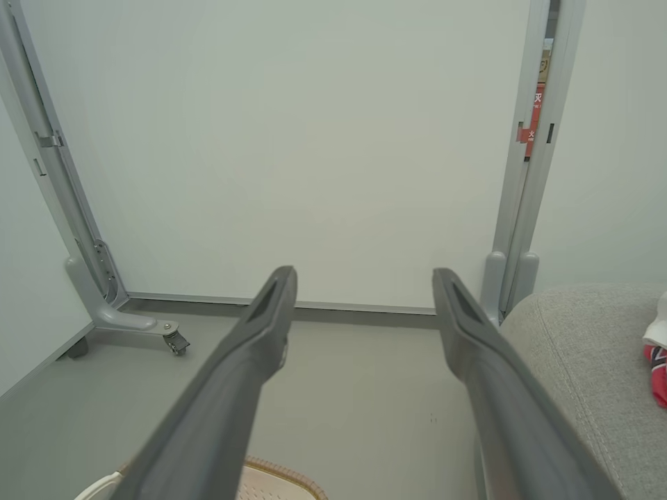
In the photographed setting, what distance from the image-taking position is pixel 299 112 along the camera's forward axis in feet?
2.172

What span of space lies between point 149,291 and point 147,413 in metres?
0.349

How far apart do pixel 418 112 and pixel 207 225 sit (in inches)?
20.84

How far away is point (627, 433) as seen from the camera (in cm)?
23.9

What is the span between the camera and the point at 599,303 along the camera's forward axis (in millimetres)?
365

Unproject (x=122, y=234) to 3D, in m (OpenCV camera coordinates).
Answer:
(-0.525, -0.039, 0.868)

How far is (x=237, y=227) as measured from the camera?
0.801 m

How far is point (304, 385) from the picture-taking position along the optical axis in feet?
2.391

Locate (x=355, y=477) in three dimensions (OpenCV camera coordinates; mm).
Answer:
(36, 374, 552)

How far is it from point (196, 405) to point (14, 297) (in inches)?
32.89

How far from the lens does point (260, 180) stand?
739 mm

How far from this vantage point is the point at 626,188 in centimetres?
60.5

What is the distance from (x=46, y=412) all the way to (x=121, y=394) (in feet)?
0.485

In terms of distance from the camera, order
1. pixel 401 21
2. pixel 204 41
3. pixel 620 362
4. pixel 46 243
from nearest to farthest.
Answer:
1. pixel 620 362
2. pixel 401 21
3. pixel 204 41
4. pixel 46 243

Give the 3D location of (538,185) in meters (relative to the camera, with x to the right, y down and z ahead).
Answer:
(0.401, -0.126, 0.639)

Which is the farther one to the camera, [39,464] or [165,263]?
[165,263]

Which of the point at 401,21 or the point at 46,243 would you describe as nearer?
the point at 401,21

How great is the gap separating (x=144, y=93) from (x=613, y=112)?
34.93 inches

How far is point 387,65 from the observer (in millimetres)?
598

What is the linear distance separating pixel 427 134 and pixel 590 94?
285mm

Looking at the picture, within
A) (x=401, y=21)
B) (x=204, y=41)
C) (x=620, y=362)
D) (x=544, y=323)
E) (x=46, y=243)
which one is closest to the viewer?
(x=620, y=362)

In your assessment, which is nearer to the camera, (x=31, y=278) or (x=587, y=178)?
(x=587, y=178)

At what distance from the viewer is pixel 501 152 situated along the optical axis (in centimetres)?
62.6
